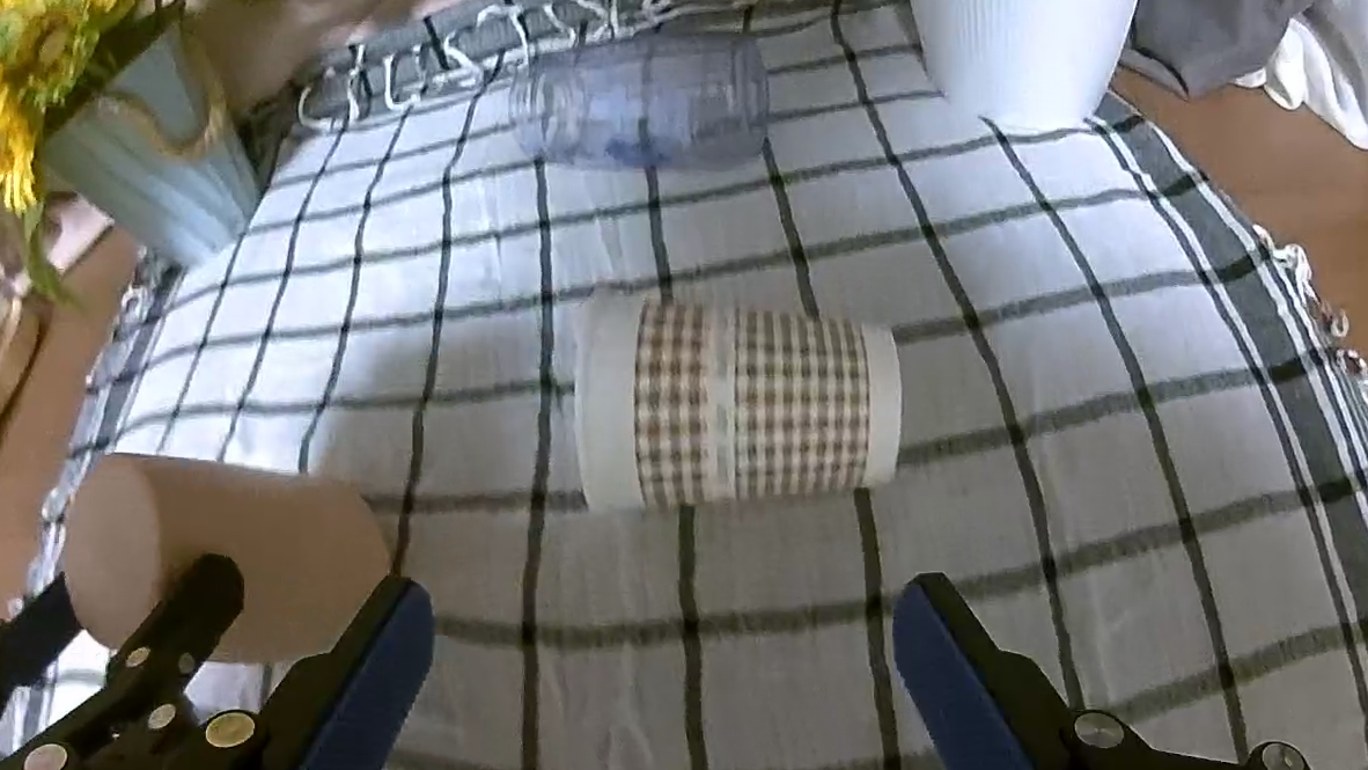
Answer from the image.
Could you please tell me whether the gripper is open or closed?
It is open.
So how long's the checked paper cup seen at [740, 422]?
About 95 millimetres.
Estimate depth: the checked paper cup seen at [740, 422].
About 198 millimetres.
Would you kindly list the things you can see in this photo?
There is a checked paper cup, a plain tan cylindrical object, a clear bluish jar, a light blue vase with yellow flowers, a white ribbed container, a checked cloth and gripper fingers.
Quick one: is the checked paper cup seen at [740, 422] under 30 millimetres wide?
No.
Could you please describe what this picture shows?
A gripper's two fingers reach over a white cloth with dark checks, where a brown-checked cup lies on its side among a tan cylindrical object, a clear jar, a vase of yellow flowers and a white ribbed container.
